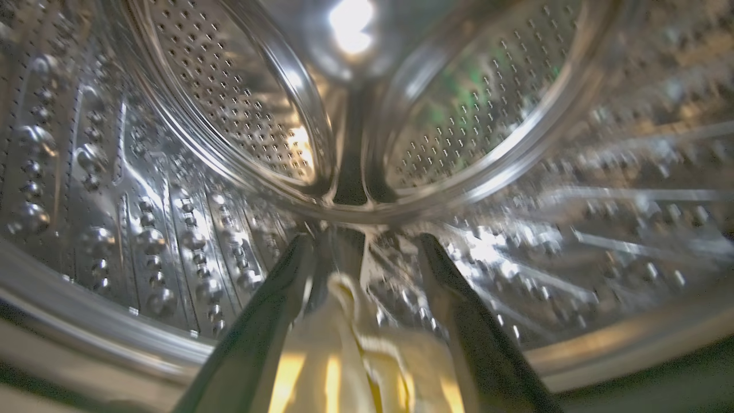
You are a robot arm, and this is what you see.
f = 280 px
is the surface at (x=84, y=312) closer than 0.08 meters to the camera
no
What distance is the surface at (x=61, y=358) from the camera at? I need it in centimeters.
About 13.1 centimeters from the camera.
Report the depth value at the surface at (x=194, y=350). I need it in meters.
Depth: 0.174 meters.
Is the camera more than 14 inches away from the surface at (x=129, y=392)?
no
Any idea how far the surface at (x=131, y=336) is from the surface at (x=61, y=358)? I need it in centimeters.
Around 3.3 centimeters.
